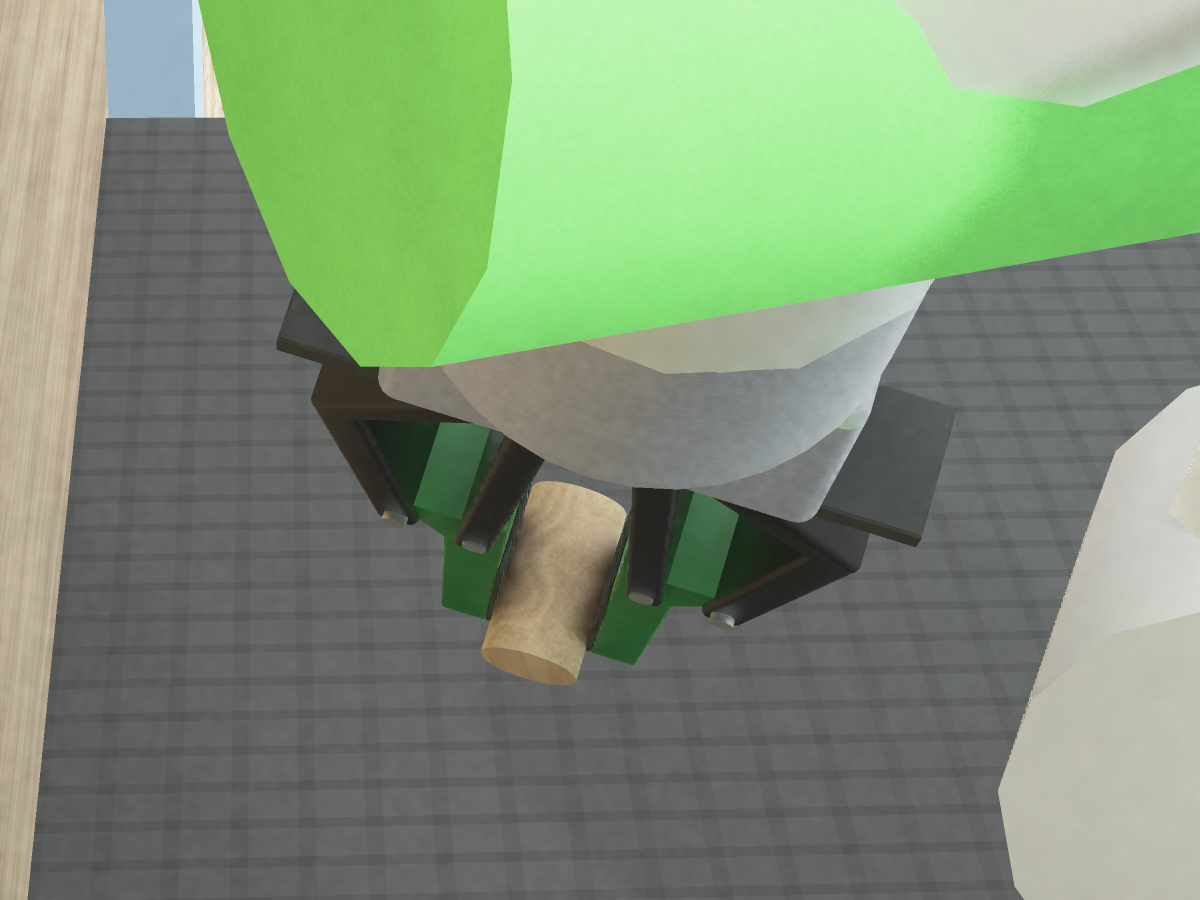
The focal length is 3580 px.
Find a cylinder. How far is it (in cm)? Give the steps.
Pixel: (553, 583)
Edges: (525, 677), (582, 487)
Size in the image = √((582 - 525)² + (677 - 487)²) = 198 px
Actual size ≈ 3.9 cm
Distance = focal length · actual size / size in the image = 3580 · 3.9 / 198 = 70.5 cm
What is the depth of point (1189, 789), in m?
0.663
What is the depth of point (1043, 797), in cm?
67.3
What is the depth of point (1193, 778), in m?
0.662
